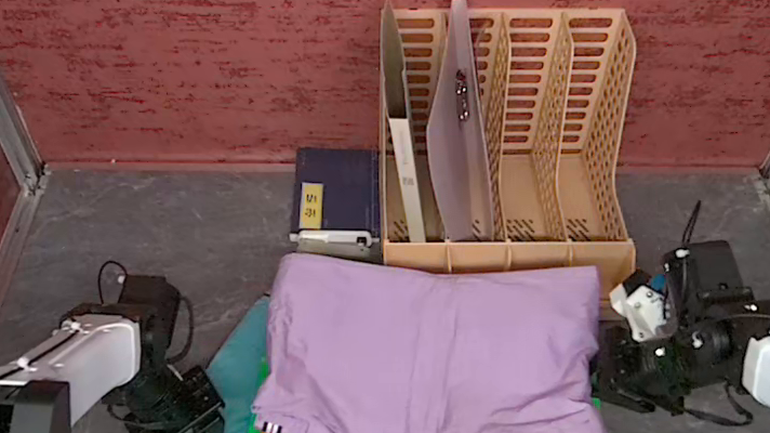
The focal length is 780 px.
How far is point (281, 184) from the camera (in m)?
1.213
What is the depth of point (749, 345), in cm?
62.0
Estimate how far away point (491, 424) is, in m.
0.813
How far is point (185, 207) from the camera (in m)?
1.189
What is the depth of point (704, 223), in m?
1.178
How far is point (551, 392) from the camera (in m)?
0.832
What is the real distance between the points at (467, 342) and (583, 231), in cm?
37.0
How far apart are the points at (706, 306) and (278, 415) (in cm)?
42.5
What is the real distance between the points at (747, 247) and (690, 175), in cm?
14.7
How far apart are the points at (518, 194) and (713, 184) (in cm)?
30.7
